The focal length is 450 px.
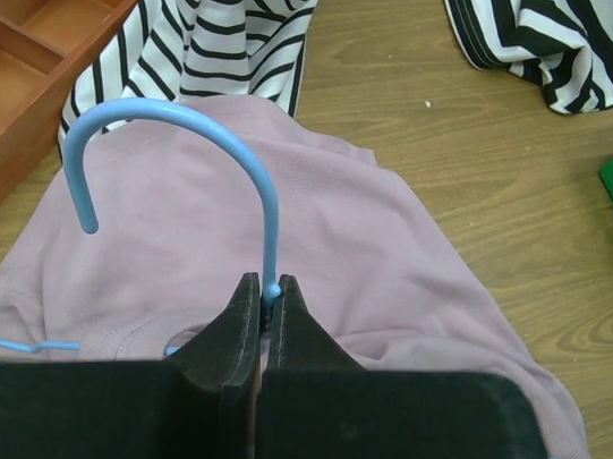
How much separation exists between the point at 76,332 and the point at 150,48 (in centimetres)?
19.3

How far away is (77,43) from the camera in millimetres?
345

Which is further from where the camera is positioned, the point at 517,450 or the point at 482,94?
the point at 482,94

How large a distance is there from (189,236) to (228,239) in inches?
1.04

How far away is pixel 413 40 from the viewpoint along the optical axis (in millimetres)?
415

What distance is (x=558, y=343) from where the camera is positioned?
1.100 feet

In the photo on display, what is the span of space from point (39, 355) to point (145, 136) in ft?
0.503

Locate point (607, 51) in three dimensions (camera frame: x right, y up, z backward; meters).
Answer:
(0.287, 0.170, -0.428)

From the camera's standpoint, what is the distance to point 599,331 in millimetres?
345

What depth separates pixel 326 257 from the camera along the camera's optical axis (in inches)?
12.33

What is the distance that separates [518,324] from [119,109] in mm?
325

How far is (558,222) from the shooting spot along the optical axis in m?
0.373

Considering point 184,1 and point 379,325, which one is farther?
point 379,325

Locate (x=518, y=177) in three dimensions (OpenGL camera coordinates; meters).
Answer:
(0.180, 0.044, -0.381)

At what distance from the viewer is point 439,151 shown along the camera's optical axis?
377mm

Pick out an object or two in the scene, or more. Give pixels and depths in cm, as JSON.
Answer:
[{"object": "orange divided tray", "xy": [28, 135], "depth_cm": 28.7}]

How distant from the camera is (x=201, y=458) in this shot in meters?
0.051

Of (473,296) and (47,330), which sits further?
(473,296)
